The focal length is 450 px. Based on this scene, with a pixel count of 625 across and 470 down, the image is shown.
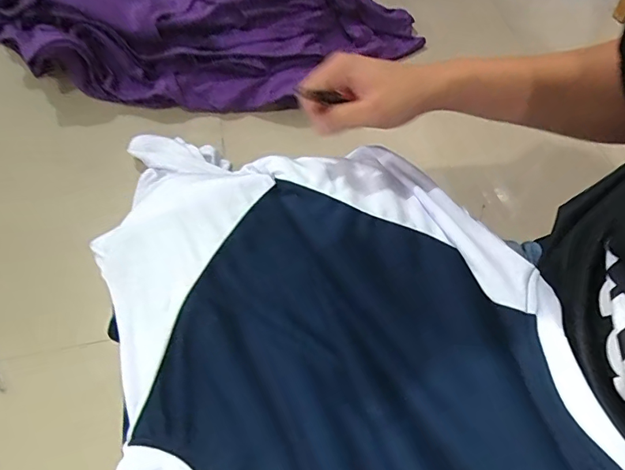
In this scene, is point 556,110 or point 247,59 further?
point 247,59

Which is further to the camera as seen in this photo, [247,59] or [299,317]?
[247,59]

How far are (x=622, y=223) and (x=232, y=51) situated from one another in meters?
0.644

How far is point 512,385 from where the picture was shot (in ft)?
0.876

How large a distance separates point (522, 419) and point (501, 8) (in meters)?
1.190

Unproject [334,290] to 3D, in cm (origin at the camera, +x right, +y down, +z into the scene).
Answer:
(1.8, 4.3, 34.5)

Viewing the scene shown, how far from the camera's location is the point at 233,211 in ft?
1.252

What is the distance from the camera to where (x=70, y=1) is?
710 millimetres

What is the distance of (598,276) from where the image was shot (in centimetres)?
28.4

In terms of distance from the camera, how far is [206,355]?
0.348 m

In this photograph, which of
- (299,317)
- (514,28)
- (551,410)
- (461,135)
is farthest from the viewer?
(514,28)

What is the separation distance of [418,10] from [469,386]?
3.425ft

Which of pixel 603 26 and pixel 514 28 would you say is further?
pixel 514 28

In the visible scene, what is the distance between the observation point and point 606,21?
37.42 inches

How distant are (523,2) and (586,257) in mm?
1099

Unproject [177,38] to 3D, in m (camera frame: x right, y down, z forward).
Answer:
(-0.204, -0.302, 0.744)

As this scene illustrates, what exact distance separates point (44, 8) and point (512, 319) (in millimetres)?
782

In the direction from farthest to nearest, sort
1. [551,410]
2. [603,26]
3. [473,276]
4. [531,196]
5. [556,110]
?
[603,26], [531,196], [556,110], [473,276], [551,410]

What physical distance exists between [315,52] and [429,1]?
513mm

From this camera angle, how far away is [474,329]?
0.291 meters

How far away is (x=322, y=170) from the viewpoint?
38.5 centimetres

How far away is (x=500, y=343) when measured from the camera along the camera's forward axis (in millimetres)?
279

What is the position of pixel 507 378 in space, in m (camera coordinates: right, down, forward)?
(0.123, 0.090, 0.269)
